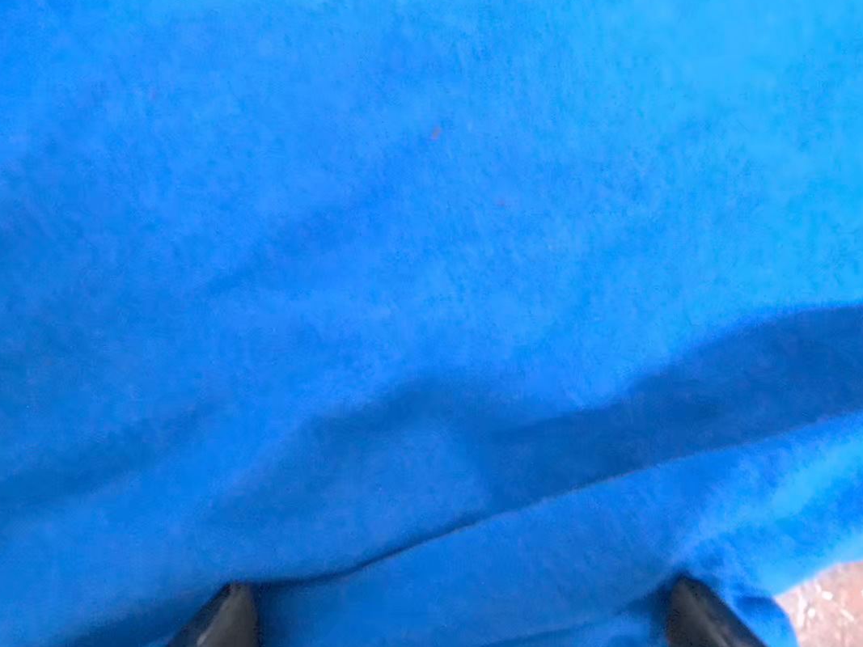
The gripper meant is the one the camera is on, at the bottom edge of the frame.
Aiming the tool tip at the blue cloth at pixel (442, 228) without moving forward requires 0 inches left and 2 inches up.
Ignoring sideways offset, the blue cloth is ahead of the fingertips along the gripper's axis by 1 inch.
